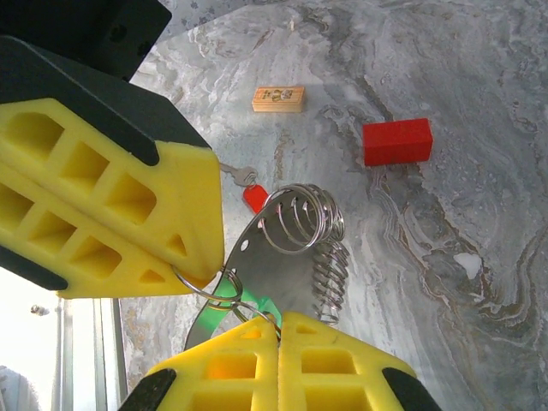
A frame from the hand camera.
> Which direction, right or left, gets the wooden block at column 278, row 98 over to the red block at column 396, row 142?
right
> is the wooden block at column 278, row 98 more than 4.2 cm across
nope
